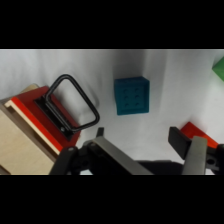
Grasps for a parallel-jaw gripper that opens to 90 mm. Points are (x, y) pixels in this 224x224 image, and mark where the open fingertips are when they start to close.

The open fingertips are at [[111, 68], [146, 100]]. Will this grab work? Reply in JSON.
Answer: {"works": false, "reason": "finger_hits_object"}

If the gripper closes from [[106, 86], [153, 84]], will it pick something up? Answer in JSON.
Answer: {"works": true}

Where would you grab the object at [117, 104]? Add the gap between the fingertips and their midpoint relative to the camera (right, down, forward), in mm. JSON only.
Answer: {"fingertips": [[109, 96], [151, 92]], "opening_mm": 77, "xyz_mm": [34, -36, 227]}

